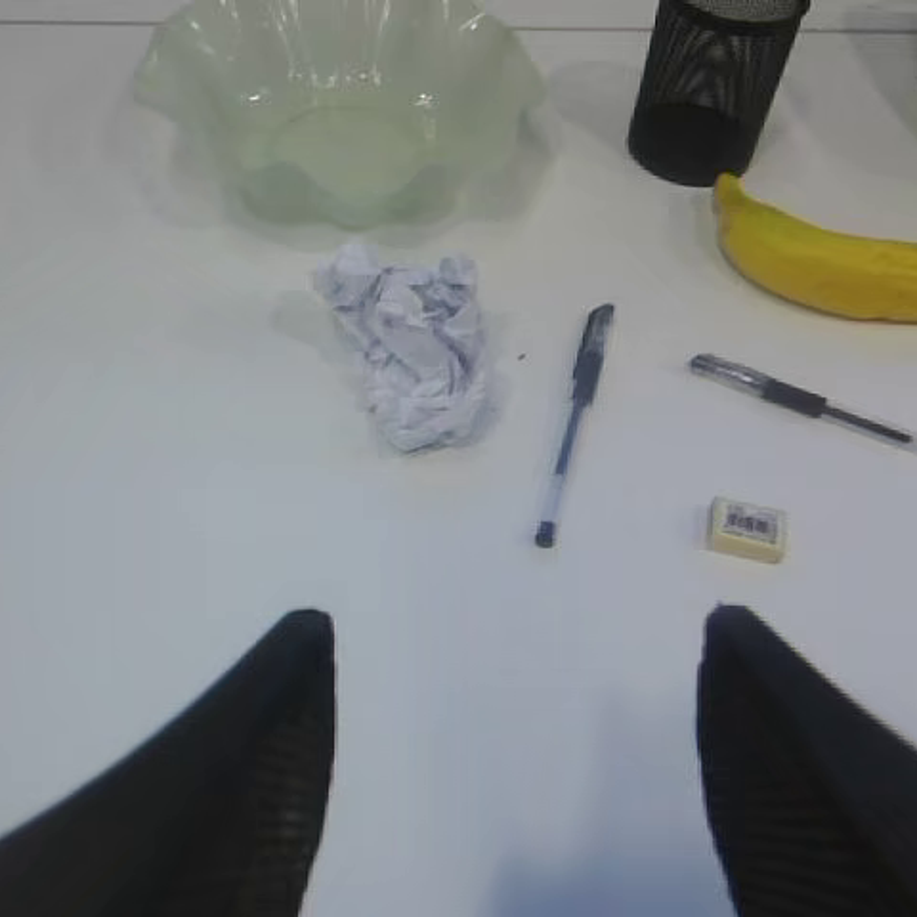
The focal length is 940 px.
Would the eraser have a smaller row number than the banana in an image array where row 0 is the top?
no
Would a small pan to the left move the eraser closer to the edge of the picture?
yes
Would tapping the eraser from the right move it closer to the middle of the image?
yes
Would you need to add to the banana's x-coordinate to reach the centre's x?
no
